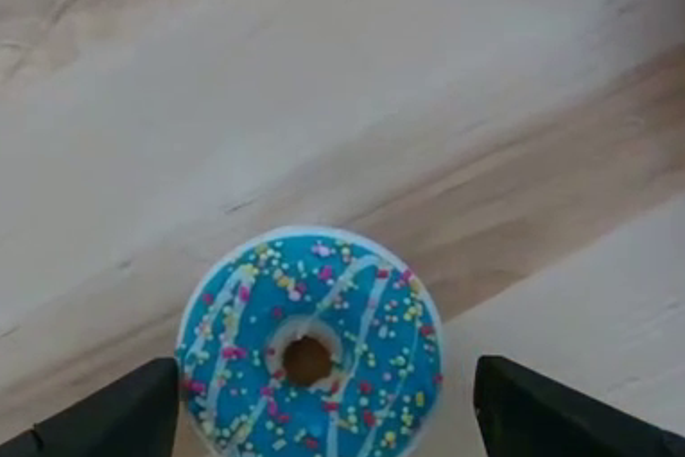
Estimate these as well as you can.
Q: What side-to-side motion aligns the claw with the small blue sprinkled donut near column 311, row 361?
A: 0.4 cm to the left
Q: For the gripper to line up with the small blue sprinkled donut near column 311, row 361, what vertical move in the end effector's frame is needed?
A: 0.7 cm up
